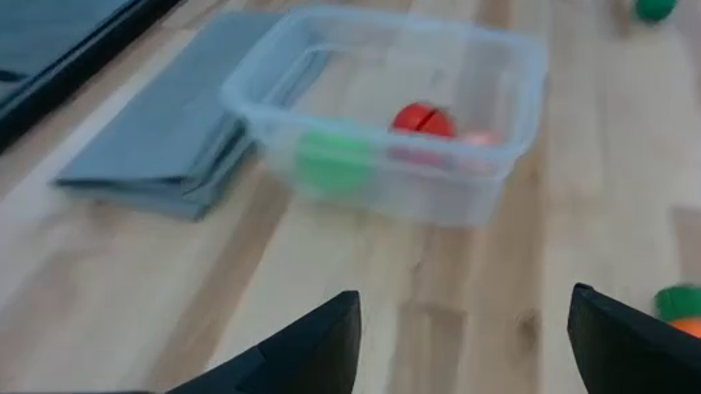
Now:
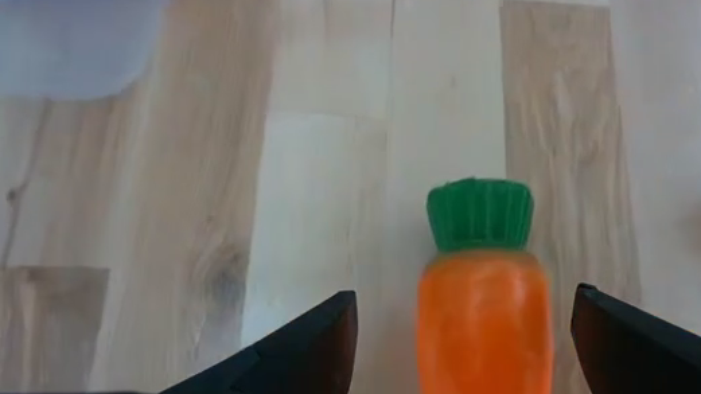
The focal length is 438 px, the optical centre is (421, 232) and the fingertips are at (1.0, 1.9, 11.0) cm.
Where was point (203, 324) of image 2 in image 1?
[518, 357]
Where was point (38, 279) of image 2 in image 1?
[431, 312]
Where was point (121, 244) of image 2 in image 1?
[472, 300]
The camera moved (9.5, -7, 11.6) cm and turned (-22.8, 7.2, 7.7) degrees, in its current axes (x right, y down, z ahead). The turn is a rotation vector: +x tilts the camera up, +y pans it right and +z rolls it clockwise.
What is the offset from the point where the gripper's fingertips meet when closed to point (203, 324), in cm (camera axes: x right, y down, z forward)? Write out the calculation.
In image 1: (518, 357)
Lens distortion: small
With the camera's turn undone = (518, 357) rotated by (22.8, -7.2, -7.7) degrees = (463, 169)
Disparity in x = 463 - 203 = 260 px
Pixels from centre = 463 - 421 = 42 px
Depth = (focal length * move right - pixels from centre * move ahead) / disparity = (438 * 9.5 - 42 * 11.6) / 260 = (4161 - 487.2) / 260 = 3673.8 / 260 = 14.1 cm
Right of the camera = (x - centre x) * depth / focal length = (203 - 421) * 14.1 / 438 = -7.0 cm
Down from the camera = (y - centre y) * depth / focal length = (324 - 232) * 14.1 / 438 = 3.0 cm
Offset = (right, down, depth) - fingertips = (-7.0, 3.0, 14.1) - (1.0, 1.9, 11.0) = (-8.0, 1.1, 3.1) cm
Between the fingers? no
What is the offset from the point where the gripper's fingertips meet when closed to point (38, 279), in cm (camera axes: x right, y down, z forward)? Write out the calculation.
In image 1: (431, 312)
Lens distortion: small
With the camera's turn undone = (431, 312) rotated by (22.8, -7.2, -7.7) degrees = (374, 137)
Disparity in x = 374 - 38 = 336 px
Pixels from centre = 374 - 421 = -47 px
Depth = (focal length * move right - pixels from centre * move ahead) / disparity = (438 * 9.5 - (-47) * 11.6) / 336 = (4161 - (-545.2)) / 336 = 4706.2 / 336 = 14.0 cm
Right of the camera: about -12.4 cm
Down from the camera: about 1.5 cm
Offset = (right, down, depth) - fingertips = (-12.4, 1.5, 14.0) - (1.0, 1.9, 11.0) = (-13.4, -0.4, 3.0) cm
Between the fingers? no
